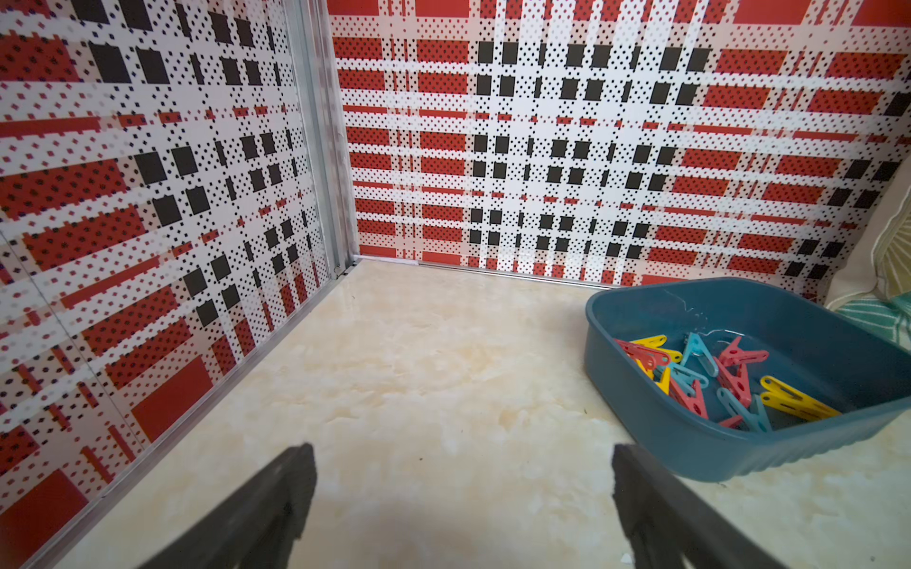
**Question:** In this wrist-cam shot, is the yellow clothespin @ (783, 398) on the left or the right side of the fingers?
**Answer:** Right.

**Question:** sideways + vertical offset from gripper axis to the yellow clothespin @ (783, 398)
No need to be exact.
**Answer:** Right 29 centimeters, down 13 centimeters.

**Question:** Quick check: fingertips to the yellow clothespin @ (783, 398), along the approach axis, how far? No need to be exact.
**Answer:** Roughly 15 centimeters.

